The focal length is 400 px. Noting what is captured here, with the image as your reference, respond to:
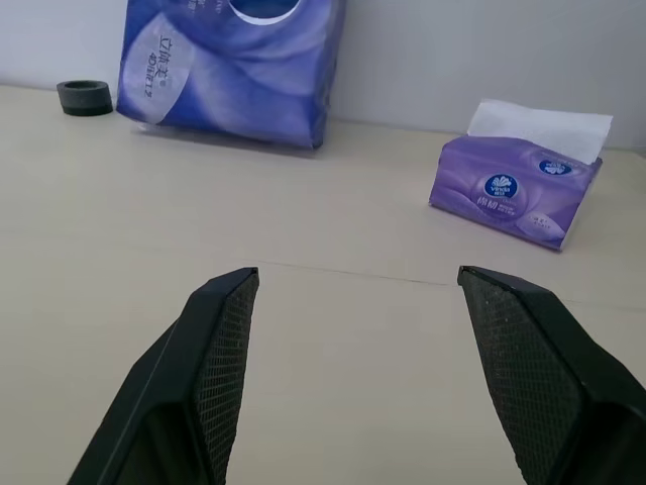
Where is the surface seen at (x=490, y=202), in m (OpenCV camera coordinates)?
(0.147, -0.032, 0.339)

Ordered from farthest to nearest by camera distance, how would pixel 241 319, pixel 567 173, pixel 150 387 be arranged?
pixel 567 173 > pixel 241 319 > pixel 150 387

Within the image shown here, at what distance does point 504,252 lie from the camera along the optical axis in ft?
1.027

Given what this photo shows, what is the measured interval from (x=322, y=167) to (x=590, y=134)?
0.251m

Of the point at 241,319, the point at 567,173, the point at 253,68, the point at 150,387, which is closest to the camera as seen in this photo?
the point at 150,387

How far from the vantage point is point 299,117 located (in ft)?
1.408

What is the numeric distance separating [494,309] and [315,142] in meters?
0.385

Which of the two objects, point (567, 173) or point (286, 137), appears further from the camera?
point (286, 137)

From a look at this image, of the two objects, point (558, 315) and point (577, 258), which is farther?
point (577, 258)

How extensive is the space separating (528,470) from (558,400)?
0.055 feet

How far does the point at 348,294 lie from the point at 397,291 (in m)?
0.032

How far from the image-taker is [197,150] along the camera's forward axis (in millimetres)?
448

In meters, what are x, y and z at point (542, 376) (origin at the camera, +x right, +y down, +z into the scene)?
(0.038, 0.023, 0.066)

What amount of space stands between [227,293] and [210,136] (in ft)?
1.465

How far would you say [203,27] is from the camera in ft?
1.431

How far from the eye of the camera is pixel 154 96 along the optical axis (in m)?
0.450

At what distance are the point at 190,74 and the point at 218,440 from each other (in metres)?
0.450

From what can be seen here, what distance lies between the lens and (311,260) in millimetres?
274

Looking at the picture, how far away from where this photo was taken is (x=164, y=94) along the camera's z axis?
1.469ft

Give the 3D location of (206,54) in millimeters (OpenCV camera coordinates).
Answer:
(-123, -206, 437)

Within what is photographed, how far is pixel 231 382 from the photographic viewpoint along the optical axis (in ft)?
0.249

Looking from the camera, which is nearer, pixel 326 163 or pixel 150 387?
pixel 150 387

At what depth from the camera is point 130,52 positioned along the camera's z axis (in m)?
0.450
